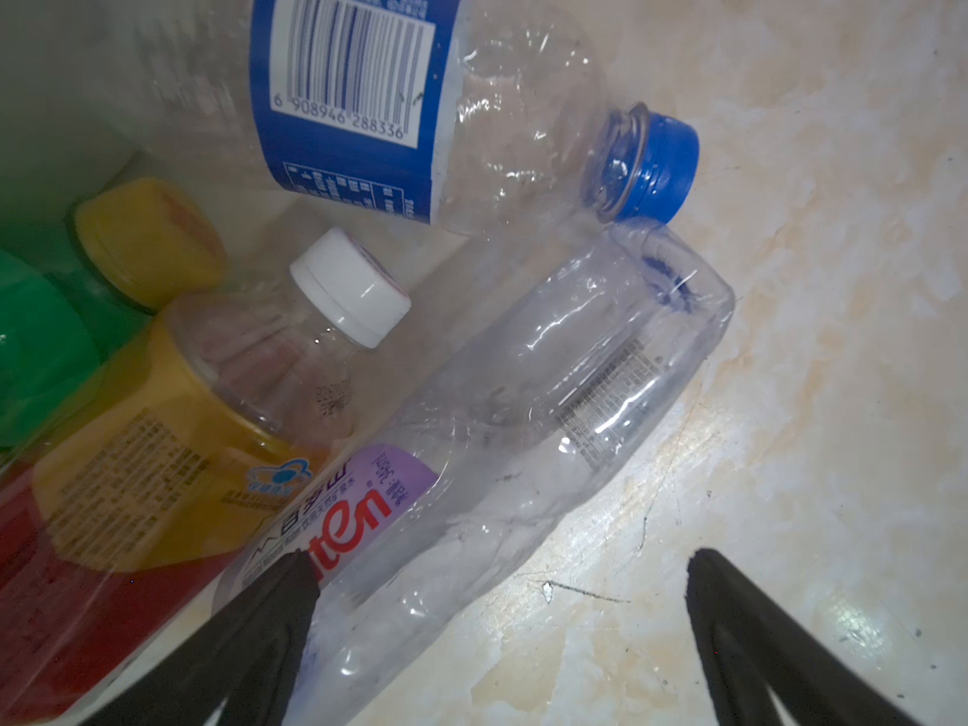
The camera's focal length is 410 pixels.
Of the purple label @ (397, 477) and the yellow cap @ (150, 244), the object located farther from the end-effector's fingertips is the yellow cap.
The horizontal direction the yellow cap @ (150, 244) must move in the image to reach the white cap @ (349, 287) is right.
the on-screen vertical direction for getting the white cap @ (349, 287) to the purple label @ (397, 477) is down
